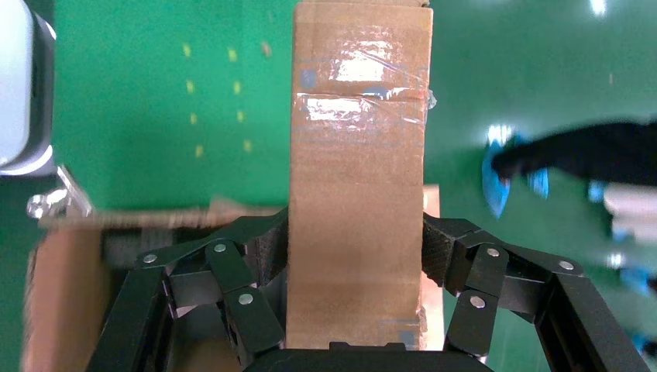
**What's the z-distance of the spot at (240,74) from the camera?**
0.543 metres

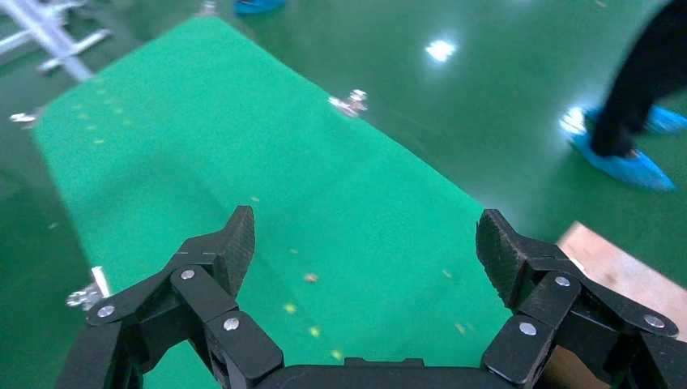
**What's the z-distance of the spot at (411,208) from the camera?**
0.612 metres

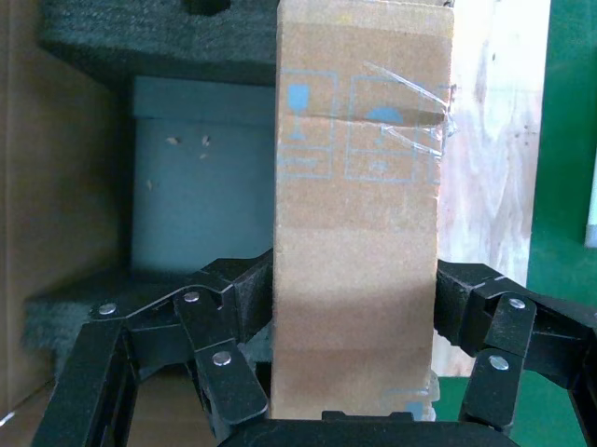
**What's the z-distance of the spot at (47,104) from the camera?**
0.376 metres

